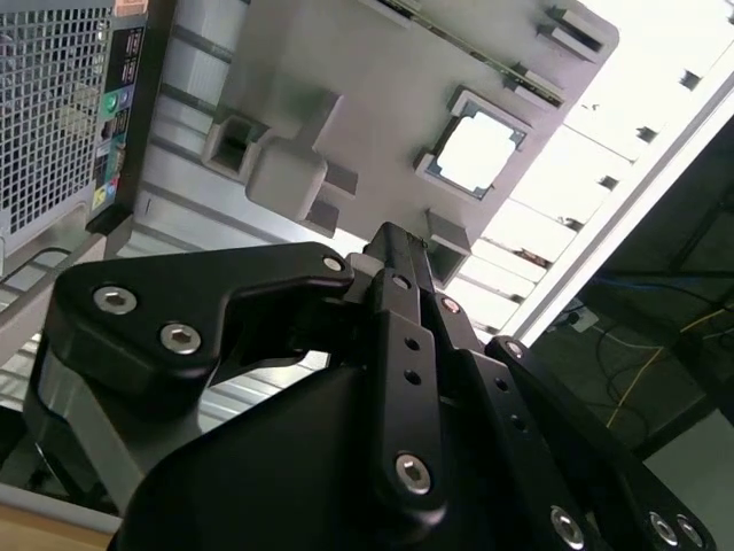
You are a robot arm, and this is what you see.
**Question:** Tell me the distance from the viewpoint to the spot at column 492, row 209. Tell me briefly.
**Answer:** 34.9 cm, roughly.

**Question:** At what distance from the camera does the spot at column 265, row 393 appear? Tell me briefly.
**Answer:** Its depth is about 47.3 cm.

**Question:** How much farther away does the spot at column 685, row 292 sit than the spot at column 444, row 364? Tell me briefly.
**Answer:** Something like 120.0 cm.

**Question:** Compute the depth difference, the spot at column 521, row 251 minus the spot at column 469, row 85. Tell me briefly.
**Answer:** 7.2 cm, approximately.

**Question:** Tell me the distance between the camera and the spot at column 592, row 118. Tell me briefly.
**Answer:** About 31.7 cm from the camera.

